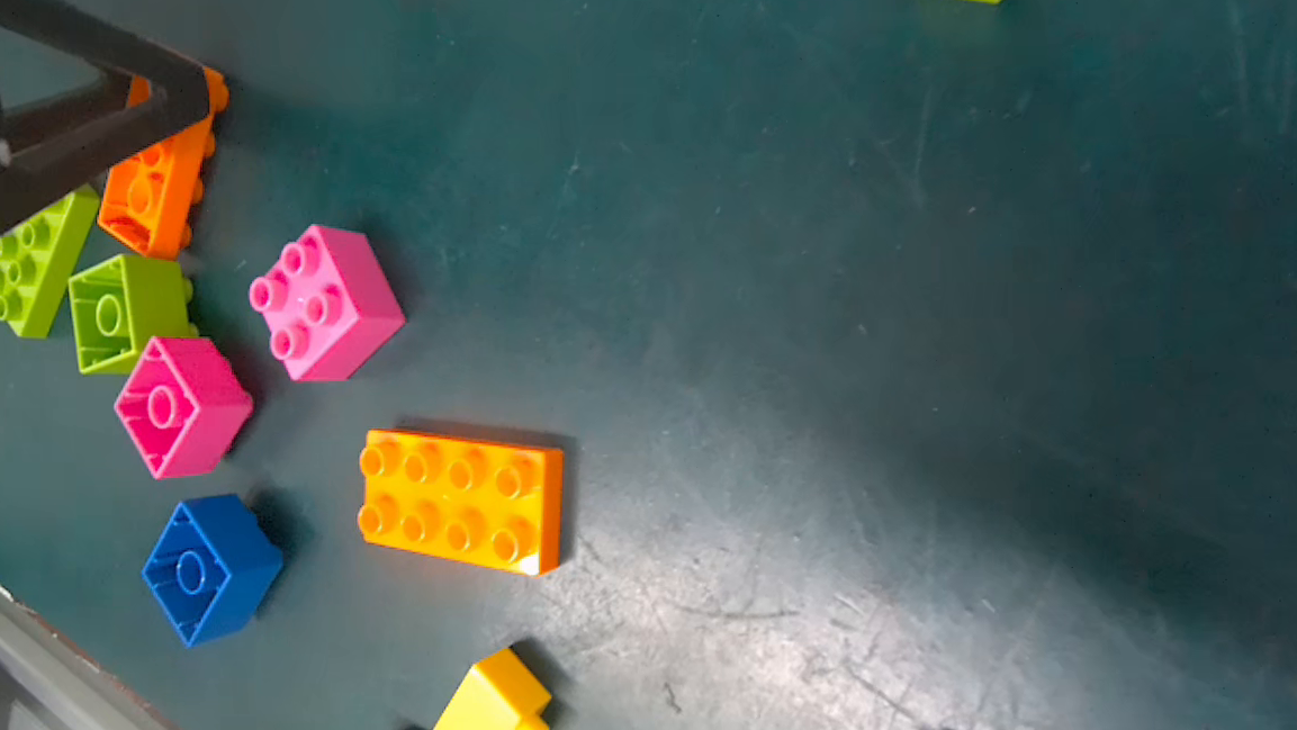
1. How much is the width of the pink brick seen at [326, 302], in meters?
0.039 metres.
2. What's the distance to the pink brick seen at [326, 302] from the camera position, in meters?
0.219 metres.
